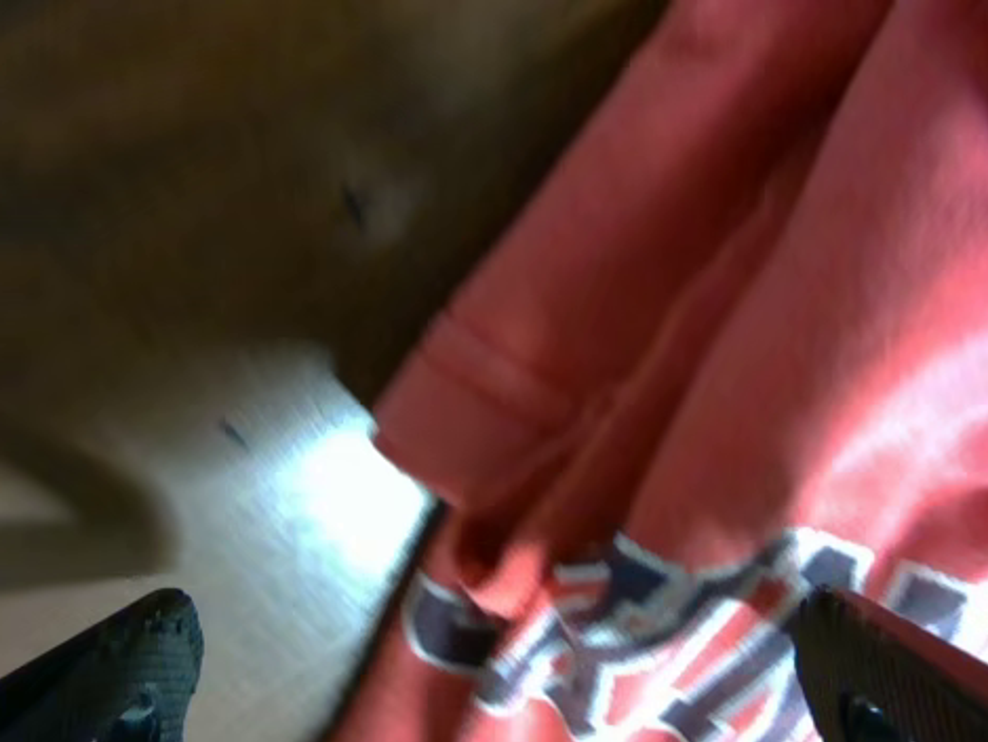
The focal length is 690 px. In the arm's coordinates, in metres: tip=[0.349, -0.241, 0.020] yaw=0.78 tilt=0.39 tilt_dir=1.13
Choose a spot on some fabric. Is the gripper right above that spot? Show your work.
Fabric: at (782, 378)
Going straight down, the gripper lands at: (466, 574)
Gap right in the image ≈ 0.040 m
Gap up in the image ≈ 0.033 m
Image right, in the arm's axes = (cos(yaw), sin(yaw)) = (cos(0.78), sin(0.78)) = (0.711, 0.703)
Image up, in the arm's axes = (-sin(yaw), cos(yaw)) = (-0.703, 0.711)
Move = gap right * image right + gap up * image up = 0.040 * (0.711, 0.703) + 0.033 * (-0.703, 0.711) = (0.005, 0.052) m
Target = tip + move = (0.349, -0.241) + (0.005, 0.052) = (0.354, -0.189) m
Length of the move = sqrt(0.005^2 + 0.052^2) = 0.052 m
Lined up (within 0.02 m)? 0.052 >= 0.02, so no
